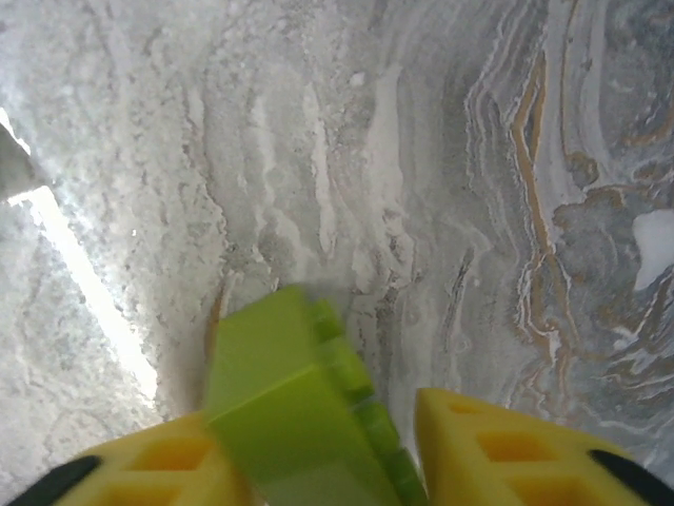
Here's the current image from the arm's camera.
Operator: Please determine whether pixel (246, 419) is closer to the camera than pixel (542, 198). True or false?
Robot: true
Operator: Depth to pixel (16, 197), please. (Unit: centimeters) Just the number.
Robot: 7.2
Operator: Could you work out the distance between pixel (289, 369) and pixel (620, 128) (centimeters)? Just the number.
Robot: 9.0
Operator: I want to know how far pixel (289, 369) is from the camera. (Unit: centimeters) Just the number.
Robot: 6.2
